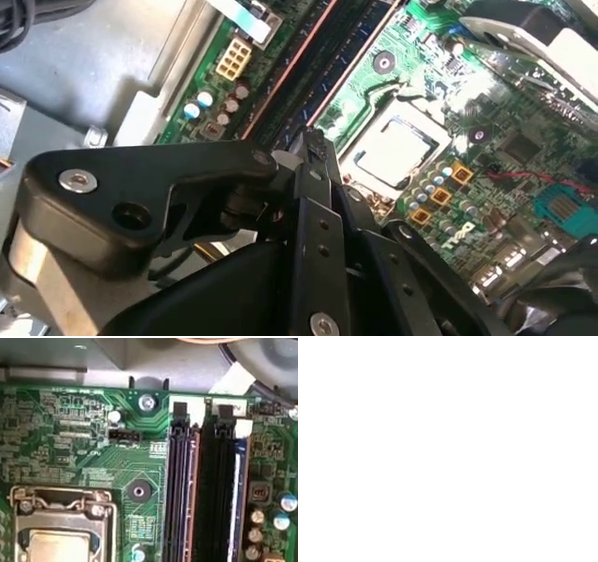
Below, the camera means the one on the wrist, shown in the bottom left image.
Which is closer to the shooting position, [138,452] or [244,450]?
[244,450]

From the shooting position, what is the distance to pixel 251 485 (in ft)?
0.669

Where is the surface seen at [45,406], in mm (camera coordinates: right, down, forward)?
(-50, -21, 212)

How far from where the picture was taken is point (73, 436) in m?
0.213

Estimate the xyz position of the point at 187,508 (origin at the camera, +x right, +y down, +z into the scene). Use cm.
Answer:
(1.8, 2.8, 20.0)

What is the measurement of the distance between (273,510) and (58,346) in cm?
12.9

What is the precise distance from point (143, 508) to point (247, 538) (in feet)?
0.173

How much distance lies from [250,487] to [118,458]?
2.57 inches

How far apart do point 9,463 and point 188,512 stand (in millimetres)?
92

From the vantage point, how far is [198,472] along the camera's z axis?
0.643ft

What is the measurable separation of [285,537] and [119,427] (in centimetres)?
9.9

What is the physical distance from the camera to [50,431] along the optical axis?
0.699ft

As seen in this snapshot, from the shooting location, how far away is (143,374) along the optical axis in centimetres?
21.8

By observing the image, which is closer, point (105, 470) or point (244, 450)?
point (244, 450)

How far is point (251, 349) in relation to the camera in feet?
0.708

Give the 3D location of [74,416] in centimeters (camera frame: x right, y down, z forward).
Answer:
(-3.6, -1.6, 21.2)

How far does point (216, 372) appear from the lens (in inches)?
8.51

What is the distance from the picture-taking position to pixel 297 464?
0.689 ft

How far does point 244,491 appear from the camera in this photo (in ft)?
0.612

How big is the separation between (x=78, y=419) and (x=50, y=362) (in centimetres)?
3.0
